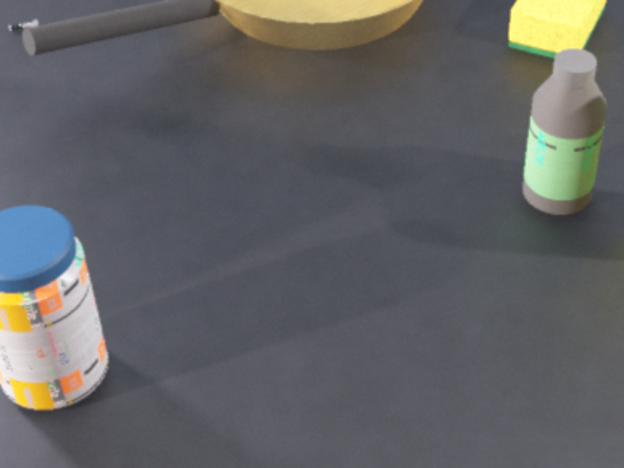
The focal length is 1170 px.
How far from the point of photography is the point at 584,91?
81.9 centimetres

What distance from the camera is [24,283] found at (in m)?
0.69

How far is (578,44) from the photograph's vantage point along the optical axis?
3.309 feet

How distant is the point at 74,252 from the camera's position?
716 millimetres

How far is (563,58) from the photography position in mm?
818

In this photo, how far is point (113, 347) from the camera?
810mm

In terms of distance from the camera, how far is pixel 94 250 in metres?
0.88

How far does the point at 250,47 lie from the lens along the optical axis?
3.458 feet

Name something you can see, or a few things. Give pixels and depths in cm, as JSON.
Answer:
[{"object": "bottle", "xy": [565, 136], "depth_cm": 83.2}, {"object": "sponge", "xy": [558, 8], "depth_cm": 101.4}]
